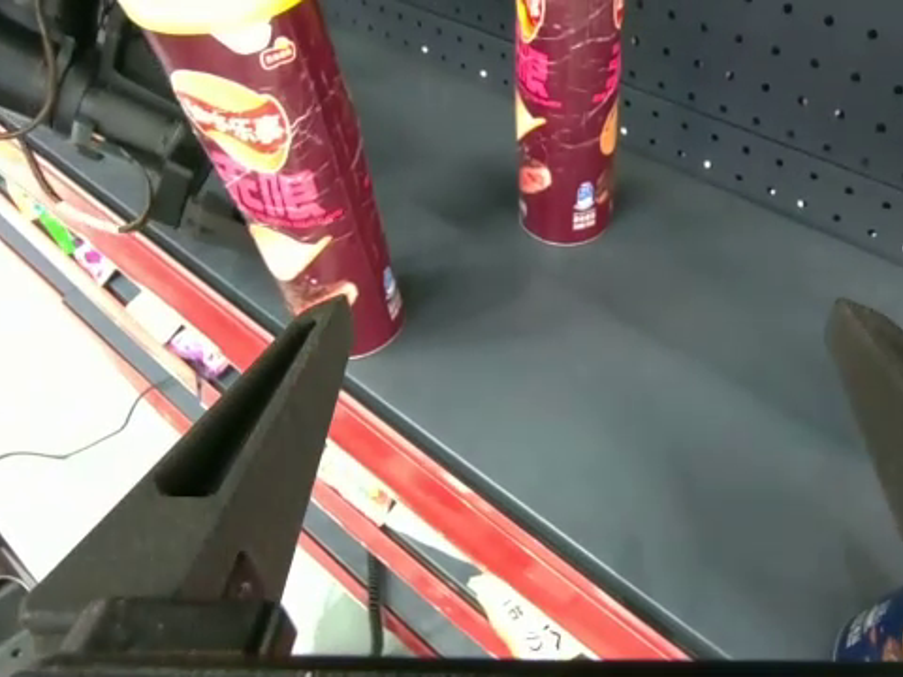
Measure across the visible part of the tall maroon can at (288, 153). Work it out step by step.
Physical size ~ 6.2 cm
Endpoints: (228, 187), (356, 116)
Size in the image = sqrt((356 - 228)**2 + (187 - 116)**2) = 146 px
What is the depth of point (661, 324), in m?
0.37
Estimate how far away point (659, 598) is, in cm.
27.7
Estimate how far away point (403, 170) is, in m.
0.47
